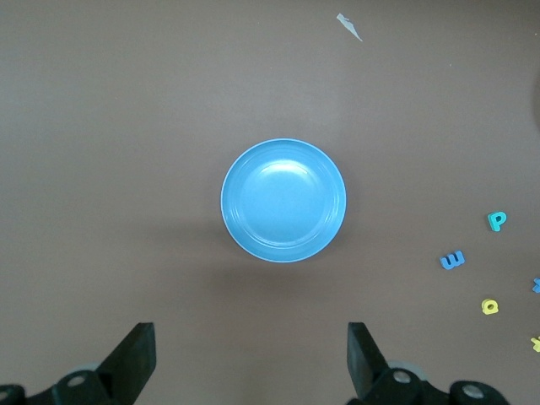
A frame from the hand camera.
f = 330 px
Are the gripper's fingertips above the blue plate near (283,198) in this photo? no
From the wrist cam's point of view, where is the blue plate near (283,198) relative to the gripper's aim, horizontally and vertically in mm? right by 28, up by 42
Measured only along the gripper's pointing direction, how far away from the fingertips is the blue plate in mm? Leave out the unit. 374
